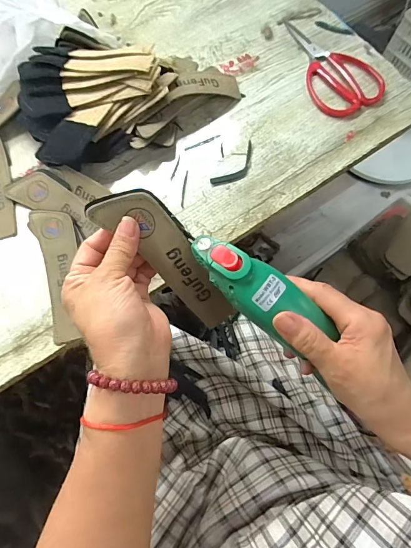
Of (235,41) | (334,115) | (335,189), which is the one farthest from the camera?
(335,189)

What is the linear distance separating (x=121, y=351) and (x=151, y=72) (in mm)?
333

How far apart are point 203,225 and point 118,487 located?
0.908ft

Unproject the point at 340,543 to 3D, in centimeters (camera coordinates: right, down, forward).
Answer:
(8.9, 17.7, 23.4)

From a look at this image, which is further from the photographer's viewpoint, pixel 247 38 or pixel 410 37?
pixel 410 37

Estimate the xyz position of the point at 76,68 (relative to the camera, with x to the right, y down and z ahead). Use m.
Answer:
(-0.151, -0.241, 0.417)

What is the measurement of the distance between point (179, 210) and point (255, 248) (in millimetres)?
599

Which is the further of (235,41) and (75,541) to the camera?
(235,41)

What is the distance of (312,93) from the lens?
0.490m

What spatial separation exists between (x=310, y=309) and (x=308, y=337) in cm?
3.2

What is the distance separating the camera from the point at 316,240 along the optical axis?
0.999m

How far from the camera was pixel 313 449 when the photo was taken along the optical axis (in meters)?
0.367

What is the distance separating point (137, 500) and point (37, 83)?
442 mm

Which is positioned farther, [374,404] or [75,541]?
[374,404]

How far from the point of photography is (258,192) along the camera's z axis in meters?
0.437

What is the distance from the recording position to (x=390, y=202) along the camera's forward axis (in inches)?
33.41

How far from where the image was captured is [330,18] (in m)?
0.540

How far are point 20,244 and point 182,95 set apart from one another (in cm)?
26.4

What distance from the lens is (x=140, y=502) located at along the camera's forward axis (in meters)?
0.242

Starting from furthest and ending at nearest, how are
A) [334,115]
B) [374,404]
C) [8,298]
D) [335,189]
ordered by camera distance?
[335,189] → [334,115] → [8,298] → [374,404]

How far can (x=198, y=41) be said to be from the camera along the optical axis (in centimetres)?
52.7

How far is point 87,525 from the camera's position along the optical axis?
222 mm

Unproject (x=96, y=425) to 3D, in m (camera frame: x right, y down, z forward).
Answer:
(-0.071, 0.099, 0.232)
